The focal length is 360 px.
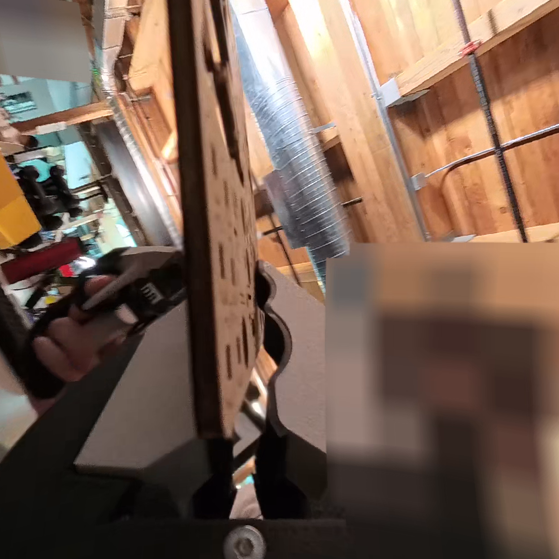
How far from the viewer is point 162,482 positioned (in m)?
0.06

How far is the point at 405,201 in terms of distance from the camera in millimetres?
2762

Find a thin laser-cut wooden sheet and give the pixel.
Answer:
(230, 193)

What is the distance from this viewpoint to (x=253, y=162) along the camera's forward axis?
4.86 meters

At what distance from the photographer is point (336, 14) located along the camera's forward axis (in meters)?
2.52

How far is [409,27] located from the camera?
2.66m

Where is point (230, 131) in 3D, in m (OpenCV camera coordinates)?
(-0.011, -0.032, 0.080)

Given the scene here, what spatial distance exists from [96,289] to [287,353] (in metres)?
0.21

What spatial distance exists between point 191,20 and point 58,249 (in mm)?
1066

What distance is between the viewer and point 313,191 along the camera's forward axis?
288.8cm

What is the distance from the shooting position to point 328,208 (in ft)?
9.55

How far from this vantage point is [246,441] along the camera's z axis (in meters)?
0.77

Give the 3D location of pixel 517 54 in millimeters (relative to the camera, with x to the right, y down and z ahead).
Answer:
(1349, -1278, 2262)
